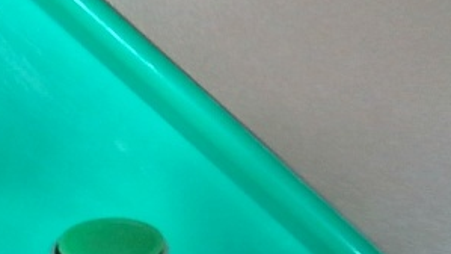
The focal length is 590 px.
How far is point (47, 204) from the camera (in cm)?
26.4
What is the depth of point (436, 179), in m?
0.242
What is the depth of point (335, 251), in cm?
23.5
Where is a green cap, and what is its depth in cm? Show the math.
Position in the image: (103, 247)
Opposite edges: (56, 247), (163, 247)
Size in pixels = 163 - 56 = 107 px
Actual size ≈ 2.6 cm
Depth = focal length × actual size / size in pixels = 590 × 2.6 / 107 = 14.3 cm
